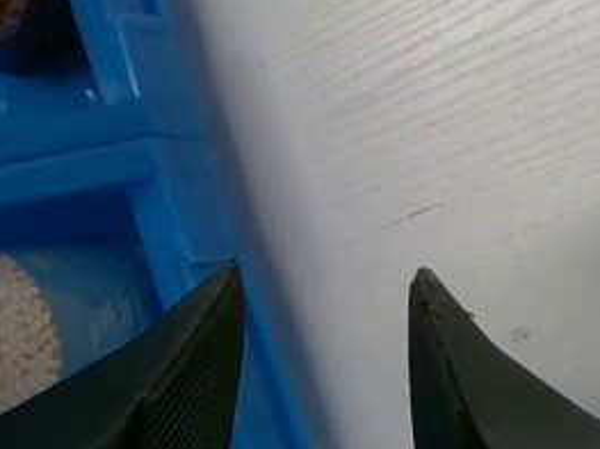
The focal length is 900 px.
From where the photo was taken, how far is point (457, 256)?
29.3 cm

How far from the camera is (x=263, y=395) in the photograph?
0.941 feet

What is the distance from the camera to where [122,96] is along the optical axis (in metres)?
0.280

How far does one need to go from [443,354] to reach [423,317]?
1.6cm

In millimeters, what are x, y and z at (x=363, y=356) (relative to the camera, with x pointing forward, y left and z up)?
(310, -22, -45)

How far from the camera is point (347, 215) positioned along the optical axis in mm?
310

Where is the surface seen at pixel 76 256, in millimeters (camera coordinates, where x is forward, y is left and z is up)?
(274, 67, -9)

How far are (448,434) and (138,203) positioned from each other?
0.671ft

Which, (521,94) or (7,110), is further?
(7,110)

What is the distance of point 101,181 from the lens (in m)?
0.266

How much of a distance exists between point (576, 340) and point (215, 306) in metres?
0.182

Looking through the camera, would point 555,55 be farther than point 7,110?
No

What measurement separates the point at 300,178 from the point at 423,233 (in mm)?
49

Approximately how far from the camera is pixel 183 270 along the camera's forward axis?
27.5 centimetres

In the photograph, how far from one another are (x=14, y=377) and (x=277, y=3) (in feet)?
0.521

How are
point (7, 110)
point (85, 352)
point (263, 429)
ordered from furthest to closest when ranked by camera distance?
point (7, 110) → point (263, 429) → point (85, 352)

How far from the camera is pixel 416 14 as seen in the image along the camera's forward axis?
0.295 metres

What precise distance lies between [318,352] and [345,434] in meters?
0.030

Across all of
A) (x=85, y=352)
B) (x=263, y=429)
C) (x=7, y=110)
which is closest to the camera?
(x=85, y=352)

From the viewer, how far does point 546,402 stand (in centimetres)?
9.1

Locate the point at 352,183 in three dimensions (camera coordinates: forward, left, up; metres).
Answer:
(0.309, -0.019, 0.014)

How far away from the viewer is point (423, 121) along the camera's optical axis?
29.6 centimetres
